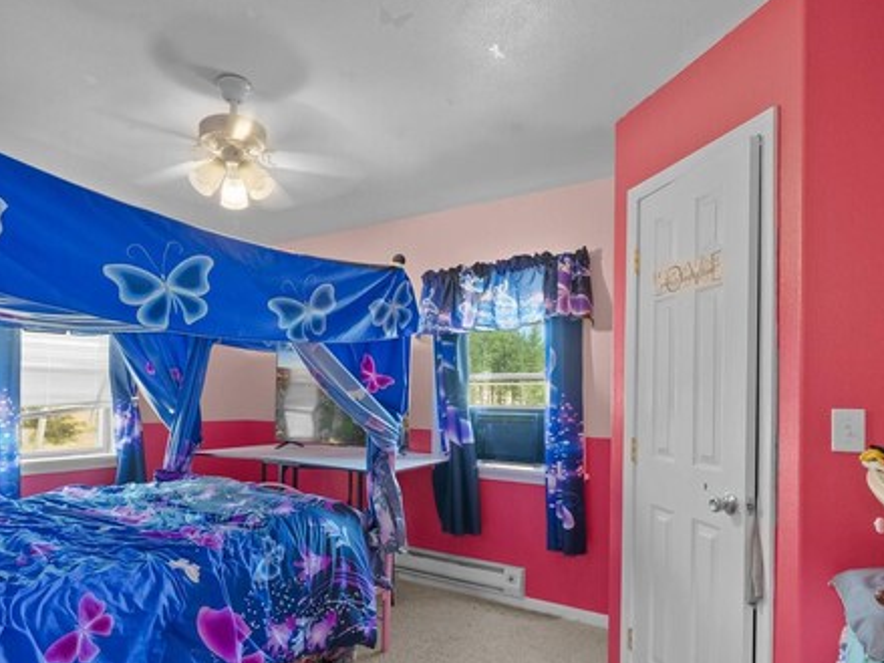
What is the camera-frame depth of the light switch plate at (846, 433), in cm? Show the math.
Opposite edges: (848, 408), (848, 453)
True span parallel to the image plane: about 13.1 cm
Span in the image = 453 - 408 = 45 px
Focal length: about 560 px
Depth = focal length * true span / span in the image = 560 * 13.1 / 45 = 163.0 cm
